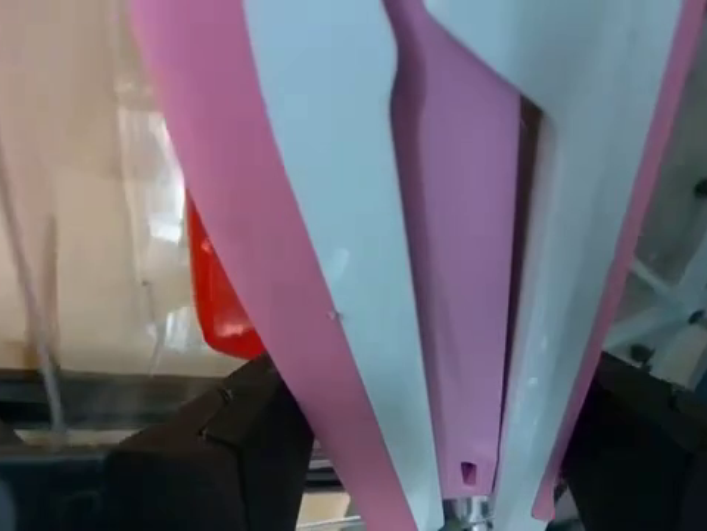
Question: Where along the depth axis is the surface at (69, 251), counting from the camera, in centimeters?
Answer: roughly 21.5 centimeters

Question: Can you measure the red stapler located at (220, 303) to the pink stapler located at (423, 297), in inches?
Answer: roughly 5.8 inches

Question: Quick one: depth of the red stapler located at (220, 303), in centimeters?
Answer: roughly 19.3 centimeters

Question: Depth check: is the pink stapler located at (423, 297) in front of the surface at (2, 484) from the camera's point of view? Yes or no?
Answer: no

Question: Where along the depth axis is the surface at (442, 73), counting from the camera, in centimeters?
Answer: roughly 4.4 centimeters

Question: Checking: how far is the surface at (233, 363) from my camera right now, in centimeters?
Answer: roughly 26.4 centimeters

